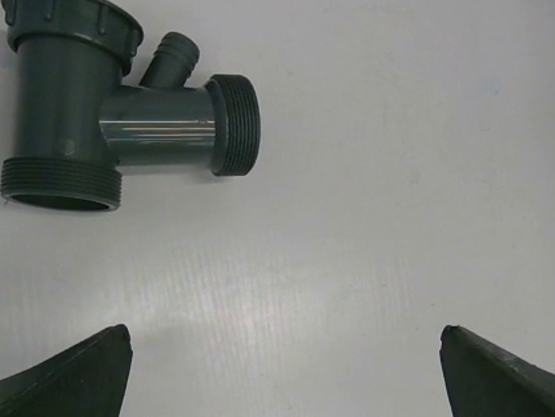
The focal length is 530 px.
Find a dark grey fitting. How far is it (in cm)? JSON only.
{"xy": [84, 123], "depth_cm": 25.0}
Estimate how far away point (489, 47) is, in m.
0.42
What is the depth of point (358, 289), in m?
0.36
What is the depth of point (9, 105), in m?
0.29
